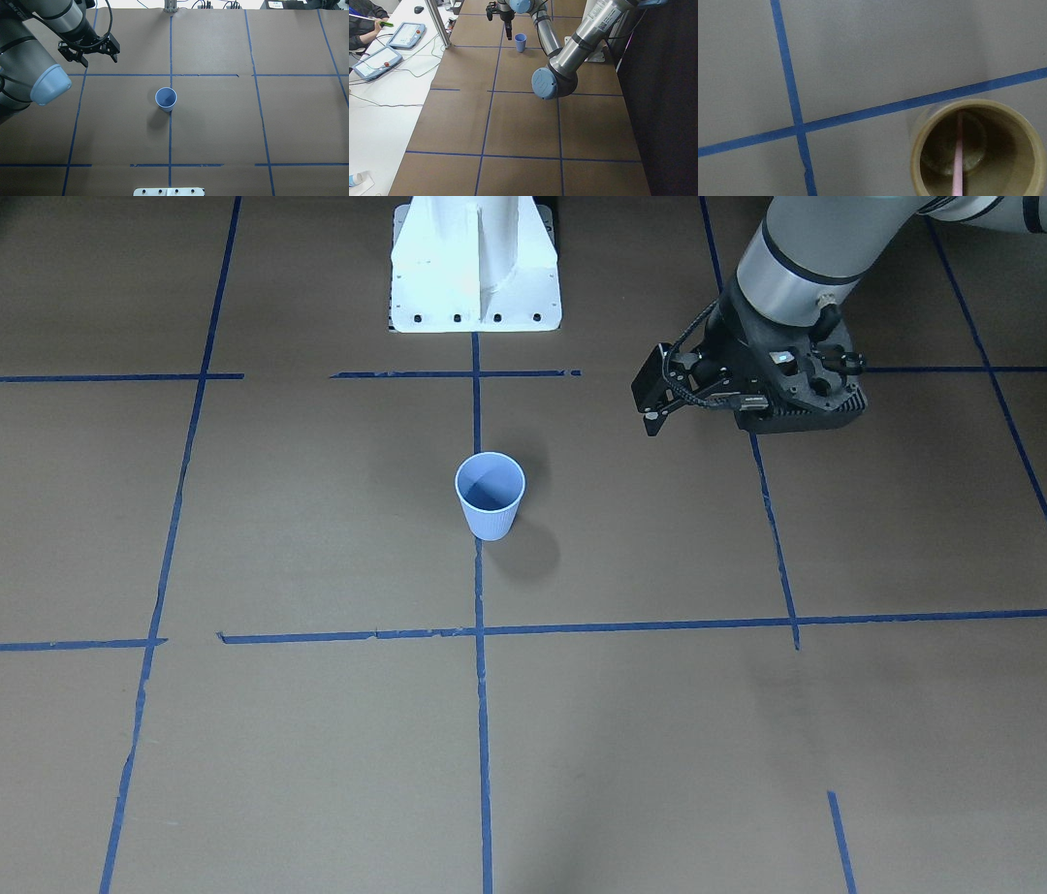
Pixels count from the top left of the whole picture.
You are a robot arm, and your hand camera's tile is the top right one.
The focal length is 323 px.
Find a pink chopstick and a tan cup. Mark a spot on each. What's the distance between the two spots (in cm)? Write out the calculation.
Pink chopstick: pixel (958, 190), depth ≈ 21.2 cm
Tan cup: pixel (1008, 179), depth ≈ 22.9 cm
Gap across the image ≈ 4.0 cm
Depth gap = 22.9 − 21.2 = 1.7 cm
Distance = √(gap across the image² + depth gap²) = √(4.0² + 1.7²) = 4.3 cm
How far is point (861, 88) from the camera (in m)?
0.335
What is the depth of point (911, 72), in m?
0.332
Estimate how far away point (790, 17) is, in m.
0.346
